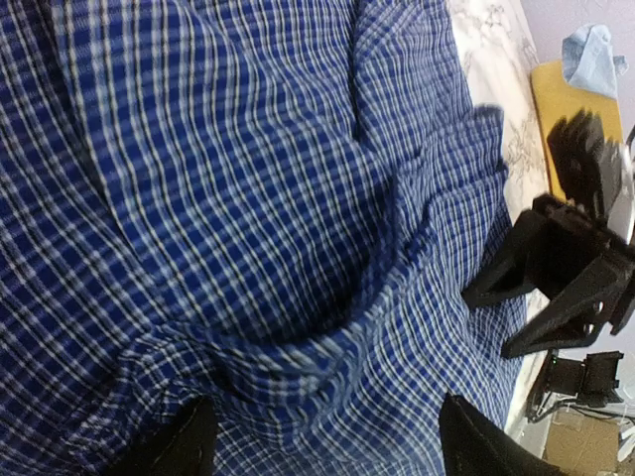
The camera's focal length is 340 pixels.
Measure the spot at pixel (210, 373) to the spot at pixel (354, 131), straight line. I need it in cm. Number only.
10

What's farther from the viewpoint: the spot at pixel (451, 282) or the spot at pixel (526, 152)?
spot at pixel (526, 152)

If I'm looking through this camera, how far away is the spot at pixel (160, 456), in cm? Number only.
6

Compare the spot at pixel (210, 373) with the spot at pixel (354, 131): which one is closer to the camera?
spot at pixel (210, 373)

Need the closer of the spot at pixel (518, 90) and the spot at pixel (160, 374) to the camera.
spot at pixel (160, 374)

